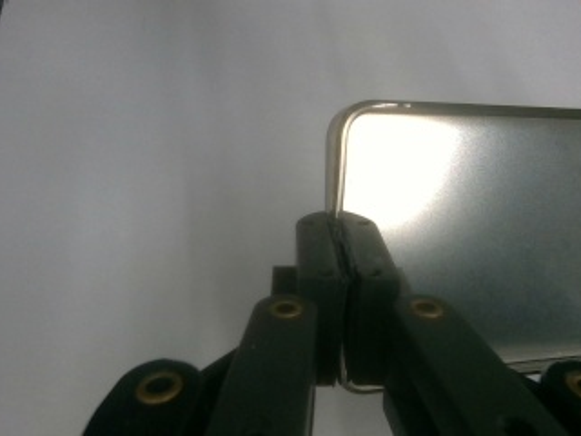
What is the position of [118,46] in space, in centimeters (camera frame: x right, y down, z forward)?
(-9.0, -9.0, 20.8)

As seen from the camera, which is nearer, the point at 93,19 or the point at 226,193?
the point at 226,193

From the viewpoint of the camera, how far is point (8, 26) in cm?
19.5

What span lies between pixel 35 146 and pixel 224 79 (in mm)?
98

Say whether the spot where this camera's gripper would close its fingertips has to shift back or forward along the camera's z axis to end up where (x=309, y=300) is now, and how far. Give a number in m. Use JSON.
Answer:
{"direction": "back", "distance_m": 0.041}

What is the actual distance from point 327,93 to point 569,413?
0.21m

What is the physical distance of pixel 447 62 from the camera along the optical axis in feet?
0.94

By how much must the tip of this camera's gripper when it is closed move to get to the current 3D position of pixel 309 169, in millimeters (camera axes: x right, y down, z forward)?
(0, -32, 94)

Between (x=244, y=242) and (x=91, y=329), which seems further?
(x=244, y=242)

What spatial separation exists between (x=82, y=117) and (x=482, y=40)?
0.30 m

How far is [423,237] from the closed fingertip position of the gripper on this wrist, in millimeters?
28

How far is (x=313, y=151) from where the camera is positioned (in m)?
0.21

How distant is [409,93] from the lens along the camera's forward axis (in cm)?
25.8

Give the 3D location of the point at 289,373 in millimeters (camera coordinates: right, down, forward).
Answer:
(0, 21, 53)

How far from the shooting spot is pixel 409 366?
0.06 metres

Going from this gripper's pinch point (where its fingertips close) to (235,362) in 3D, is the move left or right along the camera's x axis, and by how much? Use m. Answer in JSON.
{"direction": "left", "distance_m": 0.018}

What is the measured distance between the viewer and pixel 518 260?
0.322 ft

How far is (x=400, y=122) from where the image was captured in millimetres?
91

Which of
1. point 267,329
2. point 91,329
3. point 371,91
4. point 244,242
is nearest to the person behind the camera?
point 267,329

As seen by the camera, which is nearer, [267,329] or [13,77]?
[267,329]

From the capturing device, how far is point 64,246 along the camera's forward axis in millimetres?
156

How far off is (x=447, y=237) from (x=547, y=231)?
2.6 cm

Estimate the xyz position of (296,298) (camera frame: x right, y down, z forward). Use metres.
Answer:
(0.001, 0.015, 0.072)

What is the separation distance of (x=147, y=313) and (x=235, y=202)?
6.2 cm

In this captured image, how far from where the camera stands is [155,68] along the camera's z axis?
0.21 meters

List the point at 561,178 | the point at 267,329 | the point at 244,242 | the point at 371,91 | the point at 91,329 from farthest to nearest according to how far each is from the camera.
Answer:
1. the point at 371,91
2. the point at 244,242
3. the point at 91,329
4. the point at 561,178
5. the point at 267,329

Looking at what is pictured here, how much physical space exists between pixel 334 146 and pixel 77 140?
13.6 cm
